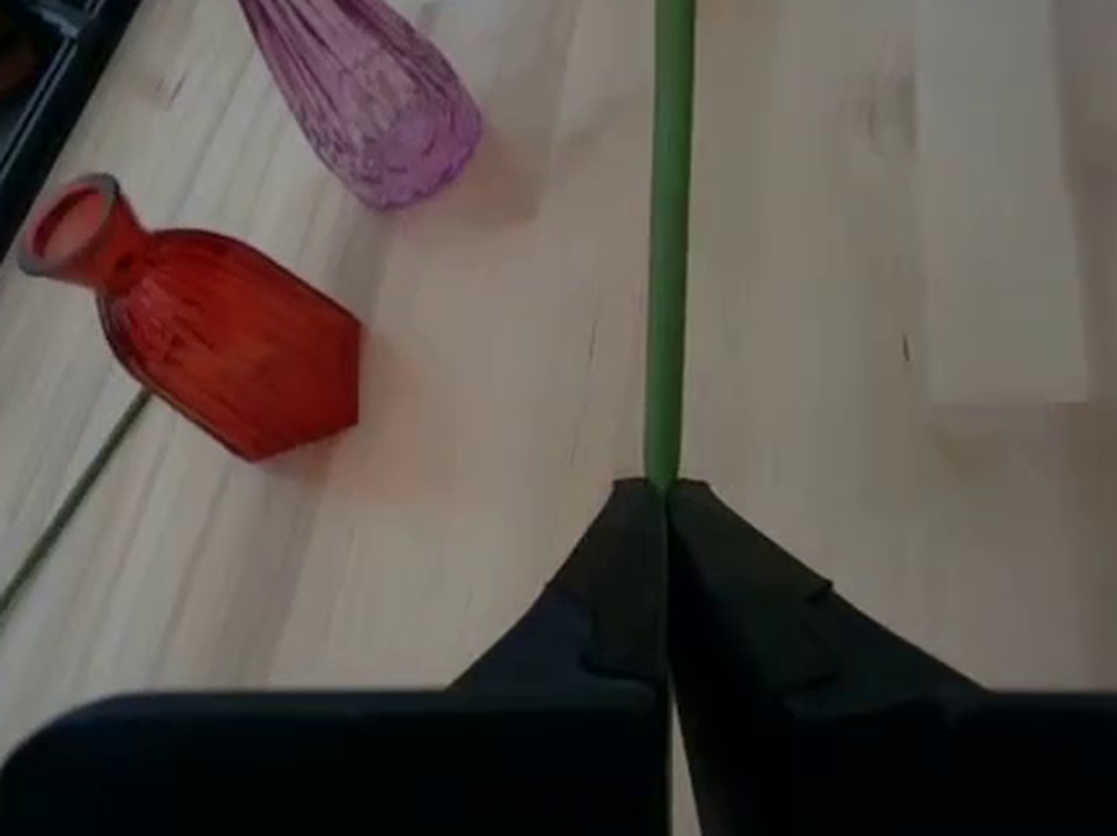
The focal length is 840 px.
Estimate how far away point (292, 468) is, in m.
0.31
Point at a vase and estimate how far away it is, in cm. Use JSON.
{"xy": [232, 336], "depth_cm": 27.9}
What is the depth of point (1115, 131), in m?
0.25
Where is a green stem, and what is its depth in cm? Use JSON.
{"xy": [42, 549], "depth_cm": 34.4}
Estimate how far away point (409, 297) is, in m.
0.33
